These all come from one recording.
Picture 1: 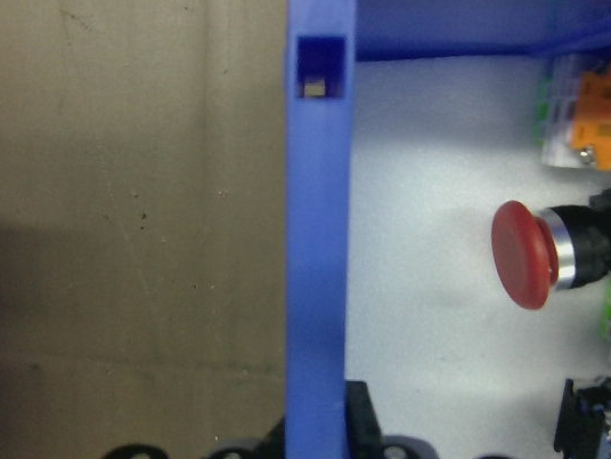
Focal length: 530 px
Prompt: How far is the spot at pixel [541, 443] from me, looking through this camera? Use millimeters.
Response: 251 millimetres

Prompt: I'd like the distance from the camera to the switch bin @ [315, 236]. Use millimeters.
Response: 98 millimetres

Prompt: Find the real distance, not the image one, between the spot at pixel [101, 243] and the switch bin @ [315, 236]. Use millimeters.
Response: 184 millimetres

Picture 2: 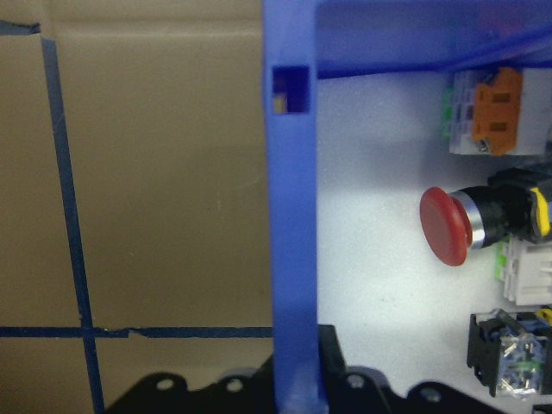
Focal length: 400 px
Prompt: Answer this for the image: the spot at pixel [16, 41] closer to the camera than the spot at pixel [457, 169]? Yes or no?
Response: no

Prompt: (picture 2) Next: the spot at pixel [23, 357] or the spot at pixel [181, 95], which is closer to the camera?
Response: the spot at pixel [181, 95]

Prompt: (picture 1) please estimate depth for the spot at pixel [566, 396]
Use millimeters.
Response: 237 millimetres

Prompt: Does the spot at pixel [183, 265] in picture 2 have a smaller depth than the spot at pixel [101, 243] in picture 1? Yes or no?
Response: no

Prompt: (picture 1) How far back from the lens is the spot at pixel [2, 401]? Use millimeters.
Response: 273 millimetres

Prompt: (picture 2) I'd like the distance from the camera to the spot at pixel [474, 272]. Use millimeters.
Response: 221 millimetres

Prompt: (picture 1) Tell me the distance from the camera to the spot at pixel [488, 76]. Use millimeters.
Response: 221 millimetres

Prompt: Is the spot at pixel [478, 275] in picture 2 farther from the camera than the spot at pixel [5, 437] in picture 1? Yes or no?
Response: no

